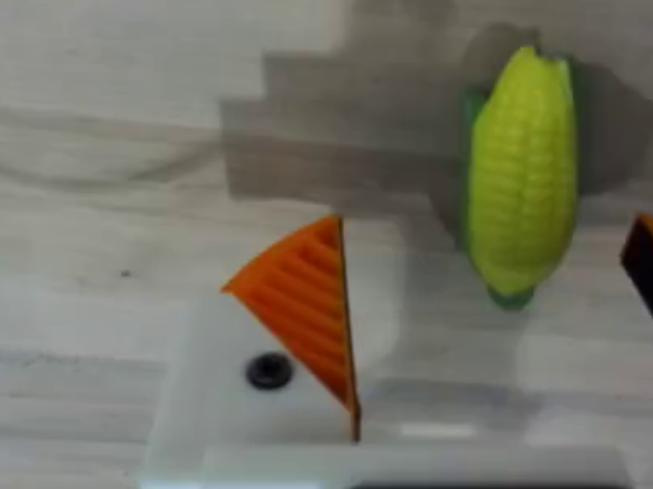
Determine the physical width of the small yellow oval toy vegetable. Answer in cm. It's about 3.0 centimeters across.
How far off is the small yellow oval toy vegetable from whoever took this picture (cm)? Looks like 17.2 centimeters.
